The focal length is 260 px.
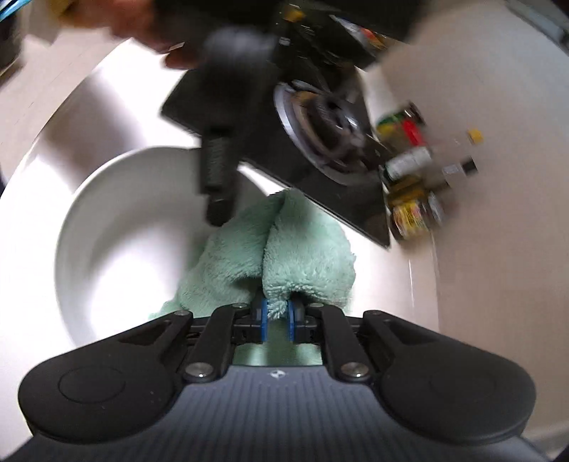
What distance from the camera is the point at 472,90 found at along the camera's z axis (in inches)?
18.34

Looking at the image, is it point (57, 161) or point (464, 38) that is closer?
point (57, 161)

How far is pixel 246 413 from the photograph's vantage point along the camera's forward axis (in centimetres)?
4.2

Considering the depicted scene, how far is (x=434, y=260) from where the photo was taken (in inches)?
17.92

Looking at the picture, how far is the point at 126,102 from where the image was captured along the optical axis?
8.67 inches

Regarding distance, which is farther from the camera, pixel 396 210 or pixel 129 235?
pixel 396 210

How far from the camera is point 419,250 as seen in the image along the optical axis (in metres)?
0.481

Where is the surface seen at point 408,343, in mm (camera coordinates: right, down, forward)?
(39, 34, 68)

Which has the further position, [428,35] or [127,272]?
[428,35]

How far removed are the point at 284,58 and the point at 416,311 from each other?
54.4cm

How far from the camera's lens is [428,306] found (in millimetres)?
423

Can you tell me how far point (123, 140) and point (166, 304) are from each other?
0.155 m

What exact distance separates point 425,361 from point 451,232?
1.640 feet

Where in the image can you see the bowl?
(117, 227)

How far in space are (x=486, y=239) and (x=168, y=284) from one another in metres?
0.505

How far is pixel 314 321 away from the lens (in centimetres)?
9.4

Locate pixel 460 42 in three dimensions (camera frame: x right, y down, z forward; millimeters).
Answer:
(564, -573, 514)

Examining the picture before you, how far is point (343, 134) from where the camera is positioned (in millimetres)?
354

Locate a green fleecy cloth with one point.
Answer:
(284, 256)
